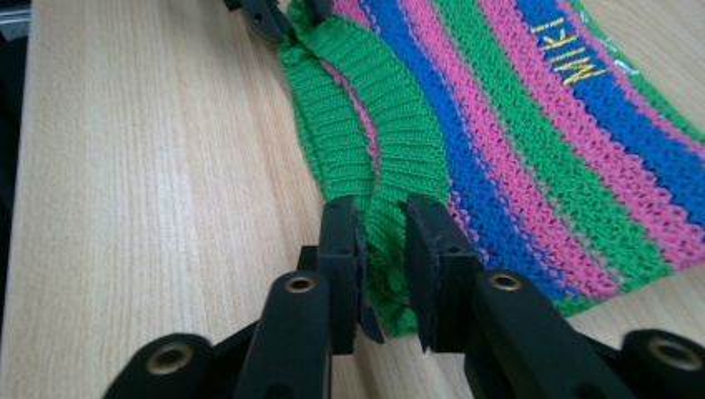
(1) Hey, which is nearer the camera, pixel 463,158 or pixel 517,40?
Solution: pixel 463,158
(2) the depth at pixel 27,358? In inches, please. Number only.
Solution: 4.1
(3) I'd like to know which is nearer the camera: pixel 205,78 or pixel 202,251.
Solution: pixel 202,251
